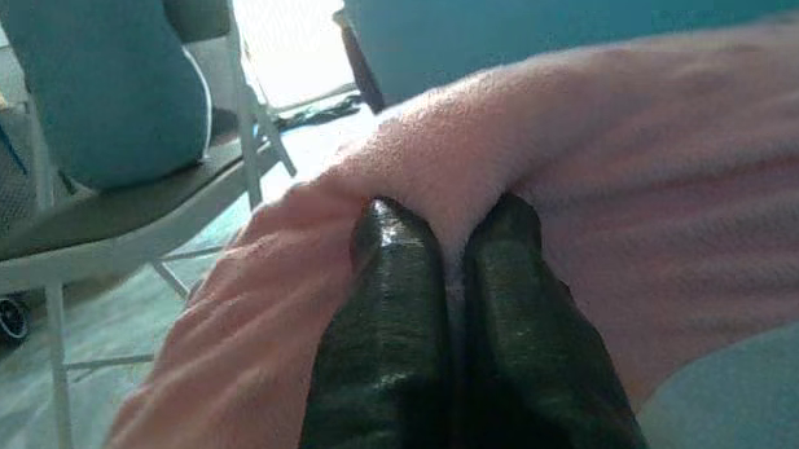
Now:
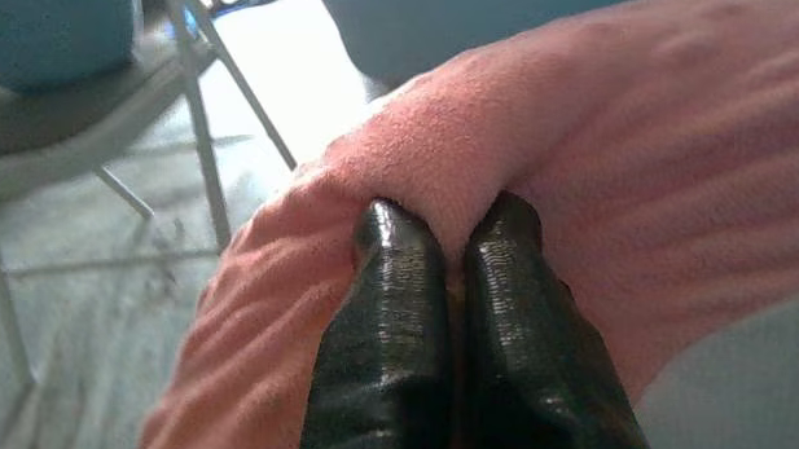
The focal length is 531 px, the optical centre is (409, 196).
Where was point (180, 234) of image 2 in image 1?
hidden
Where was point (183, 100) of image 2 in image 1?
[245, 198]
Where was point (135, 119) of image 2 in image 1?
[200, 212]
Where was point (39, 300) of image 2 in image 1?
[93, 400]
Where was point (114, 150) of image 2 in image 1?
[177, 245]
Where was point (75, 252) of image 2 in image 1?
[132, 352]
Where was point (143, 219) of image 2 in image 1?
hidden
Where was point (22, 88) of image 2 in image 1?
[104, 190]
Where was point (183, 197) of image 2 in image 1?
hidden
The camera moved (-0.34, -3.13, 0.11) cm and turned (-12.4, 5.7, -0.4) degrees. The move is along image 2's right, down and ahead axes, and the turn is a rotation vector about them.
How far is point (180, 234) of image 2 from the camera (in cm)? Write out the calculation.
In image 1: hidden, so can't triangulate
Estimated depth ≈ 105.5 cm
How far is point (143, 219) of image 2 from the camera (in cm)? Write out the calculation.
In image 1: hidden, so can't triangulate
Estimated depth ≈ 111.9 cm
